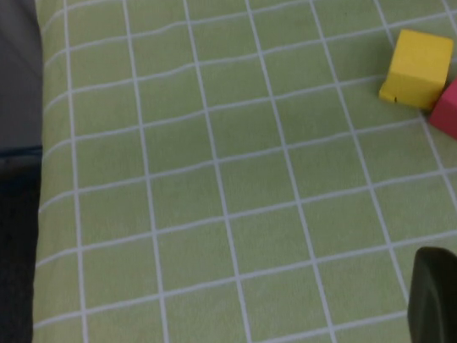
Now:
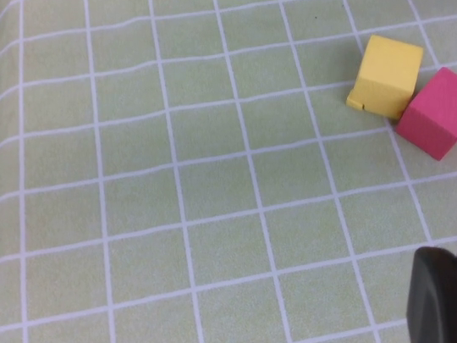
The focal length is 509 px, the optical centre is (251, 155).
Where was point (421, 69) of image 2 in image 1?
[452, 60]
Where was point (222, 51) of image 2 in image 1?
[255, 51]
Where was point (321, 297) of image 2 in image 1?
[359, 284]
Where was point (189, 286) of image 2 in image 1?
[233, 275]
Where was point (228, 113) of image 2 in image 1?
[263, 110]
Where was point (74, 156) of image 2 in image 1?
[121, 156]
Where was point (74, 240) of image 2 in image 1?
[125, 235]
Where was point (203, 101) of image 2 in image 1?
[239, 99]
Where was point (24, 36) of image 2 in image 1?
[69, 46]
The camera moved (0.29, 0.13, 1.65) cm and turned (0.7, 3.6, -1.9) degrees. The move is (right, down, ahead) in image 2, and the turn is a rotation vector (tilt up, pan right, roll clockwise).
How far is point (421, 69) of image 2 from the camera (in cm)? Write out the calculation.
In image 1: (452, 60)
Lens distortion: small
With the camera's turn undone = (452, 60) rotated by (-0.7, -3.6, 1.9) degrees = (418, 75)
Shift in y = 75 - 69 = 6 px, too small to triangulate
Depth by eye ≈ 37.1 cm
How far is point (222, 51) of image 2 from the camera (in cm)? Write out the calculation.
In image 1: (255, 51)
Lens distortion: small
With the camera's turn undone = (255, 51) rotated by (-0.7, -3.6, 1.9) degrees = (226, 57)
Shift in y = 57 - 51 = 6 px, too small to triangulate
Depth by eye ≈ 37.9 cm
